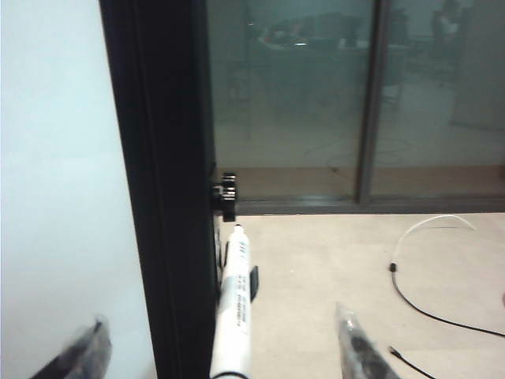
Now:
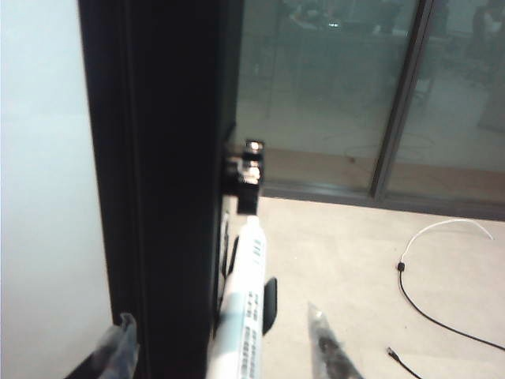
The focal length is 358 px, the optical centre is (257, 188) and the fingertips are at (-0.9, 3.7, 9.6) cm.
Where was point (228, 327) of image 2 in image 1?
[226, 296]
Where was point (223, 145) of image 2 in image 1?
[209, 179]
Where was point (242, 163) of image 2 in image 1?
[222, 189]
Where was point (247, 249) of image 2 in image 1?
[235, 248]
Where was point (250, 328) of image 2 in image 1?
[241, 296]
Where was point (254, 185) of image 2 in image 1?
[232, 201]
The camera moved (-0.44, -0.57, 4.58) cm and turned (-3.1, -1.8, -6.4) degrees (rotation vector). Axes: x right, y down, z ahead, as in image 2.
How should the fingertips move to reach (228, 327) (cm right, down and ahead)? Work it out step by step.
Same point in image 1: (226, 296)
Lens distortion: small
Corrected for the turn = (226, 296) rotated by (3.1, 1.8, 6.4) degrees = (227, 272)
Parallax in y = 272 − 327 = -55 px
Pixels from centre = 272 − 188 = 84 px
Depth = (focal length × move down − pixels from centre × move ahead) / parallax = (358 × (-0.57) − 84 × 4.58) / (-55) = (-204.06 − 384.72) / (-55) = -588.78 / (-55) = 10.7 cm
Right of the camera = (x − centre x) × depth / focal length = (228 − 257) × 10.7 / 358 = -0.9 cm
Down from the camera = (y − centre y) × depth / focal length = (327 − 188) × 10.7 / 358 = 4.2 cm
Offset = (right, down, depth) − fingertips = (-0.9, 4.2, 10.7) − (-0.9, 3.7, 9.6) = (0.0, 0.5, 1.1) cm
Is that point where the fingertips would close? maybe
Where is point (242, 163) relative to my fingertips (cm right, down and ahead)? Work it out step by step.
Same point in image 1: (222, 189)
Lens distortion: small
Corrected for the turn = (222, 189) rotated by (3.1, 1.8, 6.4) degrees = (234, 166)
Parallax in x = 234 − 242 = -8 px, too small to triangulate
Estimated depth ≈ 9.9 cm
Right of the camera = (x − centre x) × depth / focal length = (242 − 257) × 9.9 / 358 = -0.4 cm
Down from the camera = (y − centre y) × depth / focal length = (163 − 188) × 9.9 / 358 = -0.7 cm
Offset = (right, down, depth) − fingertips = (-0.4, -0.7, 9.9) − (-0.9, 3.7, 9.6) = (0.5, -4.4, 0.3) cm
Is that point where the fingertips would close? no
